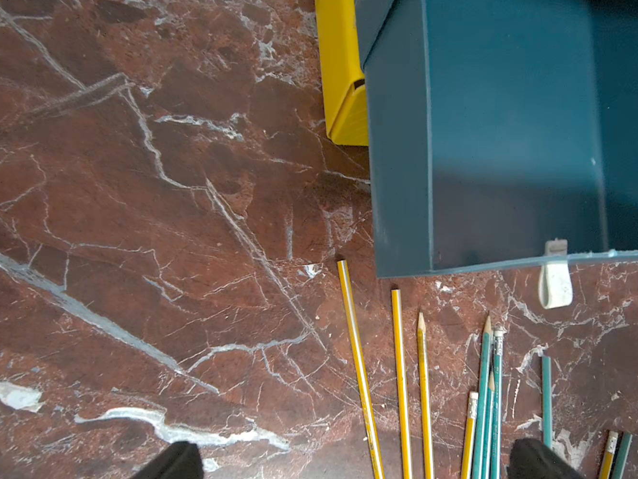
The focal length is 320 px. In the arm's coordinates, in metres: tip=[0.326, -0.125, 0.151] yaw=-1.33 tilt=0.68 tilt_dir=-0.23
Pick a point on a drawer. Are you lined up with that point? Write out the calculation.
Drawer: at (518, 137)
Spot straight below the gripper: (286, 375)
Gap right in the image ≈ 0.135 m
Gap up in the image ≈ 0.146 m
Image right, in the arm's axes = (cos(yaw), sin(yaw)) = (cos(-1.33), sin(-1.33)) = (0.238, -0.971)
Image up, in the arm's axes = (-sin(yaw), cos(yaw)) = (0.971, 0.238)
Move = gap right * image right + gap up * image up = 0.135 * (0.238, -0.971) + 0.146 * (0.971, 0.238) = (0.174, -0.096) m
Target = tip + move = (0.326, -0.125) + (0.174, -0.096) = (0.500, -0.221) m
Length of the move = sqrt(0.174^2 + (-0.096)^2) = 0.199 m
Lined up (within 0.02 m)? 0.199 >= 0.02, so no
